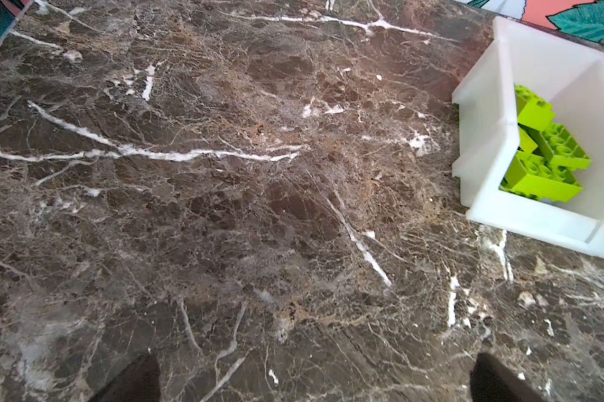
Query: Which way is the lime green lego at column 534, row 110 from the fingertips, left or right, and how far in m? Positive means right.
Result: +0.212
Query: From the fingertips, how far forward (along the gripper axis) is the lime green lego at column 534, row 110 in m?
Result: 0.233
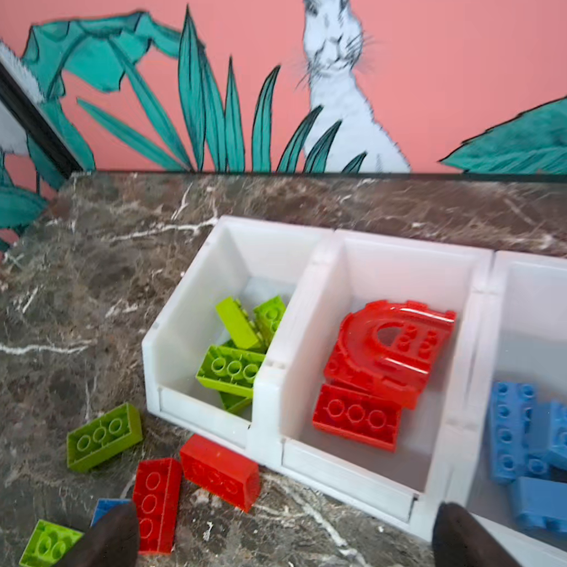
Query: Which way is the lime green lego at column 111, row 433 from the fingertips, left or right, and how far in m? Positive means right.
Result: -0.151
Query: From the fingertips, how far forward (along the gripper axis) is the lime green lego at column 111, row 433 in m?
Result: 0.194
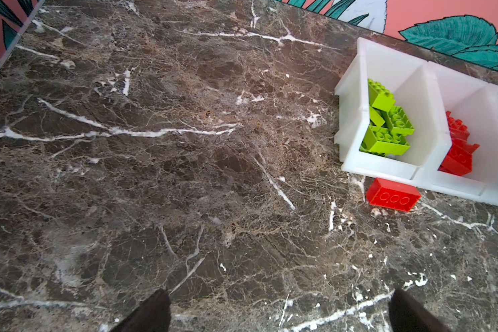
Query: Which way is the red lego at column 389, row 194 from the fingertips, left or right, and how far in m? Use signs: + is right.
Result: +0.156
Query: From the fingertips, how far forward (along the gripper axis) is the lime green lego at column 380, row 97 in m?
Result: 0.284
